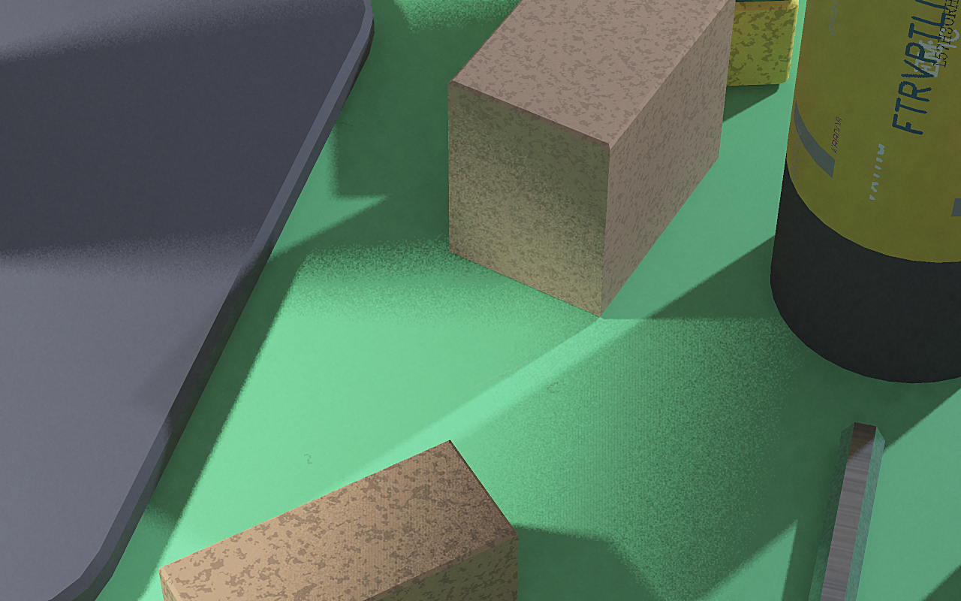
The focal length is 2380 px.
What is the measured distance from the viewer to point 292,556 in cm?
47.1

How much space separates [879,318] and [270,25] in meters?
0.18

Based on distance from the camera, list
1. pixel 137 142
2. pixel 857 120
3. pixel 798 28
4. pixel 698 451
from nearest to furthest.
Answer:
1. pixel 857 120
2. pixel 698 451
3. pixel 137 142
4. pixel 798 28

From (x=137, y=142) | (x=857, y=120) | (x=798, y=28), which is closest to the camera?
(x=857, y=120)

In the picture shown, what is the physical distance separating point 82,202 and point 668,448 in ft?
0.49

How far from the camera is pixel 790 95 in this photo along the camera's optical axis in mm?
599

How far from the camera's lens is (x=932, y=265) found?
1.664ft

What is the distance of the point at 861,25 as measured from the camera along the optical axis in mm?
470

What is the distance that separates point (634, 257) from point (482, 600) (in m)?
0.10

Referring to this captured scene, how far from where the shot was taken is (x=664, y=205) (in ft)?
1.83

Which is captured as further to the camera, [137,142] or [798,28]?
[798,28]

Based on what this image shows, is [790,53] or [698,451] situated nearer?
[698,451]

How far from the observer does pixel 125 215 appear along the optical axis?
0.56m

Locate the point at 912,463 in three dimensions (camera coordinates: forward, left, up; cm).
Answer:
(52.1, -9.4, -3.6)

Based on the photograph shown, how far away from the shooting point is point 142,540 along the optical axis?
1.661ft

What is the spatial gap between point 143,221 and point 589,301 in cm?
10.6

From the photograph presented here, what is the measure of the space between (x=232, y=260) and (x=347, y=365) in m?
0.04

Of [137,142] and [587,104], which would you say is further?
[137,142]

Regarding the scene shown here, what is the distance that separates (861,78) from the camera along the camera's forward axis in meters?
0.48

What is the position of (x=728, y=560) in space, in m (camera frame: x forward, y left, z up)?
(0.503, -0.052, -0.055)

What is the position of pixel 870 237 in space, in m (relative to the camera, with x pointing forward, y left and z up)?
(0.506, -0.083, 0.013)

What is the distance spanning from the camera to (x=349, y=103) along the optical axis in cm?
59.7

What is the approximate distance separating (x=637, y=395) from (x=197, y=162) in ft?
0.40
